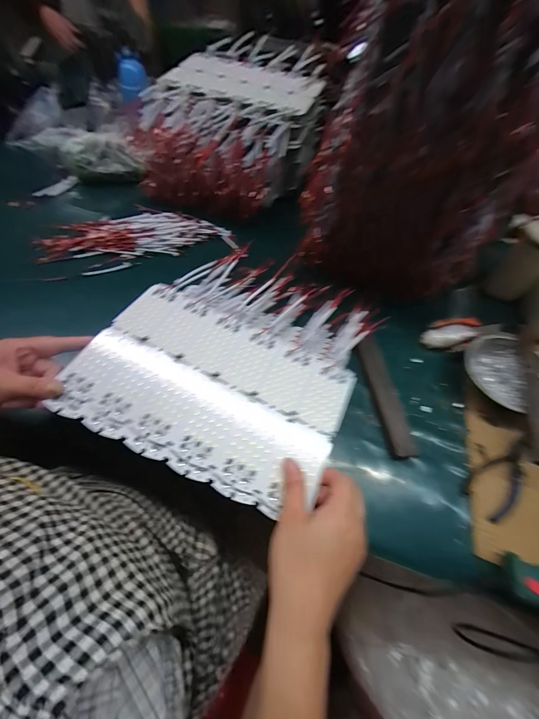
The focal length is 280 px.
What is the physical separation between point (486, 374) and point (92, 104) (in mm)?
1099

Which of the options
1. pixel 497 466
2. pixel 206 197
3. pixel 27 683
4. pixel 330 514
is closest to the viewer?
pixel 27 683

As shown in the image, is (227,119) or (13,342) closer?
(13,342)

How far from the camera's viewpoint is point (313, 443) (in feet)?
0.985

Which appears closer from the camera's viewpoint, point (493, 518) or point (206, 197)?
point (493, 518)

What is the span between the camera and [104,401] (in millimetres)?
298

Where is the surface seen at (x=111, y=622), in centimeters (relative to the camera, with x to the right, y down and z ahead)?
(-9.0, 15.0, 15.9)

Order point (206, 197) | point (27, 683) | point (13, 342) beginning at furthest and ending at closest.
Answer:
point (206, 197) → point (13, 342) → point (27, 683)

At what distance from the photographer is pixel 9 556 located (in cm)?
16.5

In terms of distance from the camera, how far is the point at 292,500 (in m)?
0.253

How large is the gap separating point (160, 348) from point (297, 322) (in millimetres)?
223

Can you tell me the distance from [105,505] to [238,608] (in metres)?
0.223

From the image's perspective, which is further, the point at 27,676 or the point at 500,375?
the point at 500,375

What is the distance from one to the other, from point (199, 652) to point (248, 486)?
0.206 m

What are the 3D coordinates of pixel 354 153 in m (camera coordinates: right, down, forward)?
(0.131, -0.317, 0.429)

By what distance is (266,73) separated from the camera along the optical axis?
592mm

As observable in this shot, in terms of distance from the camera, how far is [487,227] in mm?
431

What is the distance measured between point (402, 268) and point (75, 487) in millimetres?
600

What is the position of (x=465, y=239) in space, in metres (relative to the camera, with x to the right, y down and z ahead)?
(0.321, -0.196, 0.456)

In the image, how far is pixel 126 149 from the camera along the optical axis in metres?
0.613

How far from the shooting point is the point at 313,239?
54.0 centimetres

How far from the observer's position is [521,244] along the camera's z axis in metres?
0.452

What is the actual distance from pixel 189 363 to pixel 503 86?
0.453m
